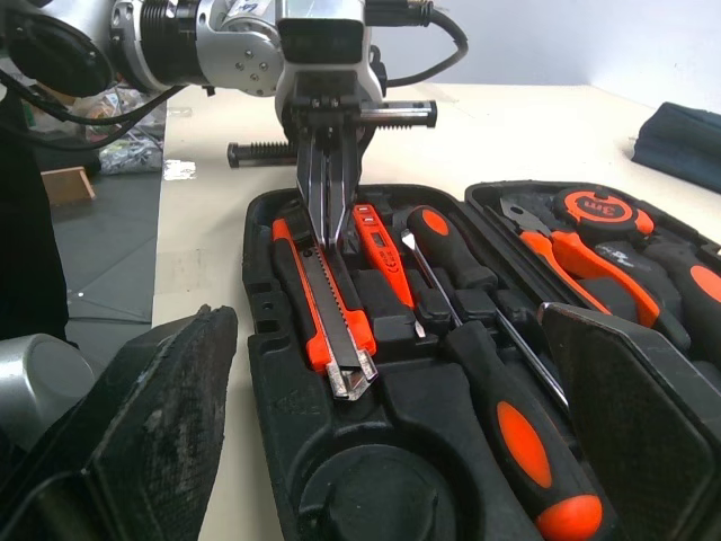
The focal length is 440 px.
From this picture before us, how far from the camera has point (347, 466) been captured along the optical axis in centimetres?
15.3

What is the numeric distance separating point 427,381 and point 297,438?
0.056 m

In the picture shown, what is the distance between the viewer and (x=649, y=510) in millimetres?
64

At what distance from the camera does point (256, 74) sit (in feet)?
1.033

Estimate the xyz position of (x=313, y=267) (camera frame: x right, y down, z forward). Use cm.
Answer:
(-2.4, -0.2, 22.7)

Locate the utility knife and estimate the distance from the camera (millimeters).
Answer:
(328, 317), 198 millimeters

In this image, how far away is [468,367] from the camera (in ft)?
0.614

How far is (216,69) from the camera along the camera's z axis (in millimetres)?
311

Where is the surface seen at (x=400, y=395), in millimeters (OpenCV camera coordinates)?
(16, 48, 172)

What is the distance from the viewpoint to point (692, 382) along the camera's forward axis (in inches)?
2.41

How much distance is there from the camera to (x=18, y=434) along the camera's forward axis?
1.001ft

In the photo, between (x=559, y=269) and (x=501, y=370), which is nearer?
(x=501, y=370)

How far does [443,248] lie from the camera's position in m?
0.261

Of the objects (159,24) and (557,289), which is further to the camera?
(159,24)

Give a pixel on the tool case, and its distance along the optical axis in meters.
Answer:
(261, 321), 0.191 meters

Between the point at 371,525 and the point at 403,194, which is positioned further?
the point at 403,194

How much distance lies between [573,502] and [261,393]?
0.111 m

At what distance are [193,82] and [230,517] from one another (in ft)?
0.971

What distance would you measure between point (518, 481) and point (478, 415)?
29 millimetres
